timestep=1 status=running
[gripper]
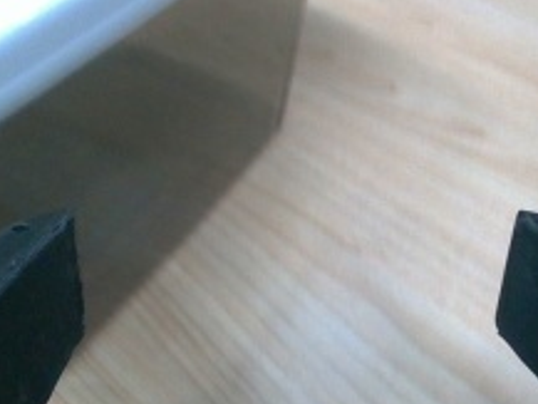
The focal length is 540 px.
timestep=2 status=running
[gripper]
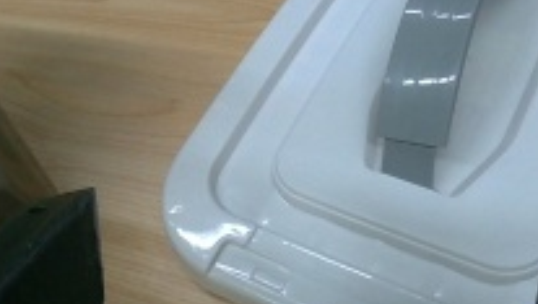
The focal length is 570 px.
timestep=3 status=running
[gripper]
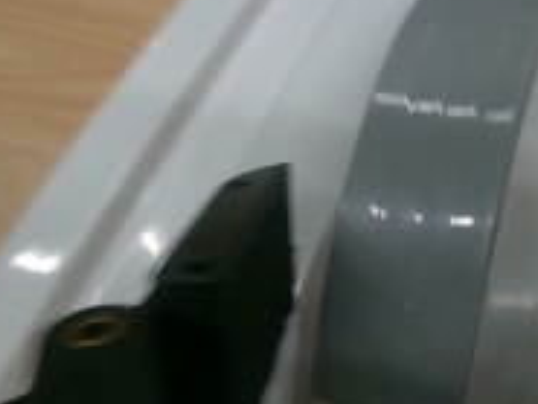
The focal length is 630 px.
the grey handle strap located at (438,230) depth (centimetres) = 9.1
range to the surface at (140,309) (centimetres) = 7.1
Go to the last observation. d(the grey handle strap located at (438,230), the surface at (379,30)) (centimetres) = 9.1
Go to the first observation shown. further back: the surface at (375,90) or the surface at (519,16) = surface at (519,16)
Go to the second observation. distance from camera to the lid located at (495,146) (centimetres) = 19.4
